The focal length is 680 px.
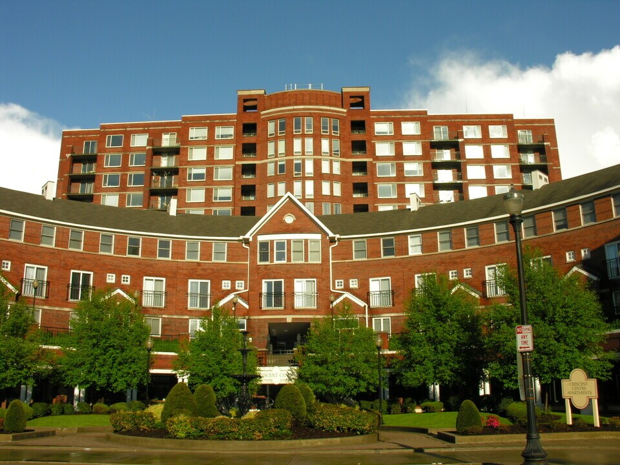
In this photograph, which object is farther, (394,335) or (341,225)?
(341,225)

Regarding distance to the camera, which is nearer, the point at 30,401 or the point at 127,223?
the point at 30,401

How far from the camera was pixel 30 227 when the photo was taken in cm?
5072

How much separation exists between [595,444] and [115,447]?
58.1 ft

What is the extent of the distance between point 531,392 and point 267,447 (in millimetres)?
11097

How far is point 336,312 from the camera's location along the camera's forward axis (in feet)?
169

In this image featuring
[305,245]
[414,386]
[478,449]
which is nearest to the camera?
[478,449]

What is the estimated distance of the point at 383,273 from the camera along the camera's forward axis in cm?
5512

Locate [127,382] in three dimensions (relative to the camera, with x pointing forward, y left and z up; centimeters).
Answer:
(4384, 1171, -964)

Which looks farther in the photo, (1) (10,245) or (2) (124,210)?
(2) (124,210)

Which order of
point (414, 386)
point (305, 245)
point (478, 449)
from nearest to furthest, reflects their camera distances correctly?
point (478, 449) < point (414, 386) < point (305, 245)

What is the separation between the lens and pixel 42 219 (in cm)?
5106

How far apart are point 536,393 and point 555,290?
23.8ft

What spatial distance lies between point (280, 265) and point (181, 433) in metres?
29.5

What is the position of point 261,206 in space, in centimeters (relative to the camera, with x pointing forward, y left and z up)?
(7981, 570, 306)

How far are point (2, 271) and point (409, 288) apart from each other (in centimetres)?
2966

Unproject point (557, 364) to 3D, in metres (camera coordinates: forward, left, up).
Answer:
(37.06, -13.40, -7.17)

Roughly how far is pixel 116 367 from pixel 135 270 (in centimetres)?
1221

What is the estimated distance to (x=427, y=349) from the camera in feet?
140

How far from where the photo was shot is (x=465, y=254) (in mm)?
52875

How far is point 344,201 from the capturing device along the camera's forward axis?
7919 centimetres

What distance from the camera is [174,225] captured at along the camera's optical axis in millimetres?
58594

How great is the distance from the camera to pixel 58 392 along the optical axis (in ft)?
163
